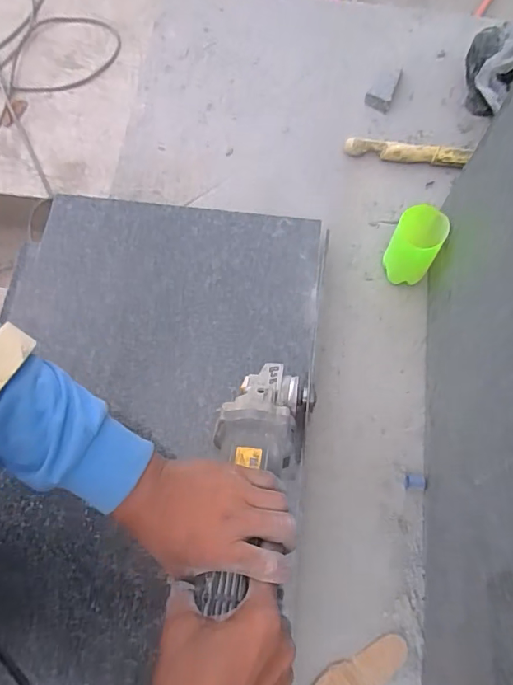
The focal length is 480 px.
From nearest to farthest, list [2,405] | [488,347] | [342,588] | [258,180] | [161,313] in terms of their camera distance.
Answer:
[2,405] < [488,347] < [342,588] < [161,313] < [258,180]

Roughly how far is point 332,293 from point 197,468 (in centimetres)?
30.9

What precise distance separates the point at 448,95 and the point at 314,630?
73.4 cm

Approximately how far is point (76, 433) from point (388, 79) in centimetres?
65.7

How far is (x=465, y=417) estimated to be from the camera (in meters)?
0.426

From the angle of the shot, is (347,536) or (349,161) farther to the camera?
(349,161)

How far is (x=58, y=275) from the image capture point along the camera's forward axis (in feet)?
1.932

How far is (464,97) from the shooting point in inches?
28.04

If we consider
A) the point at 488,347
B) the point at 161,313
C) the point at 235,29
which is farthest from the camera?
the point at 235,29

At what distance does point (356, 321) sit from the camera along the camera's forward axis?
59.6 centimetres

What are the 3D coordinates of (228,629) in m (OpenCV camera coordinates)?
(-0.018, 0.187, 0.306)

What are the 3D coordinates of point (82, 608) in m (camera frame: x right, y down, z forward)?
(-0.165, 0.254, 0.455)

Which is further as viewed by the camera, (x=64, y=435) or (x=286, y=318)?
(x=286, y=318)

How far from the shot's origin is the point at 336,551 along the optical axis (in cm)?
51.0

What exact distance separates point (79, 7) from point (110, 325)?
1693 mm

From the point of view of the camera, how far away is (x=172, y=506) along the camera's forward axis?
0.362 metres

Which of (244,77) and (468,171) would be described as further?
(244,77)

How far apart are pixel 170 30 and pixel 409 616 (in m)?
0.886

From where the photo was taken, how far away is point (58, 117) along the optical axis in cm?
152.8

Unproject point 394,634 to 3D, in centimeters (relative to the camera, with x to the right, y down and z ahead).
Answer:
(14.1, 29.8, 47.0)

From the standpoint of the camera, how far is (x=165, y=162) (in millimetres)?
683

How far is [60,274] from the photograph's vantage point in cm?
59.0

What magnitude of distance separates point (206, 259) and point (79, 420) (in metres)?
0.289
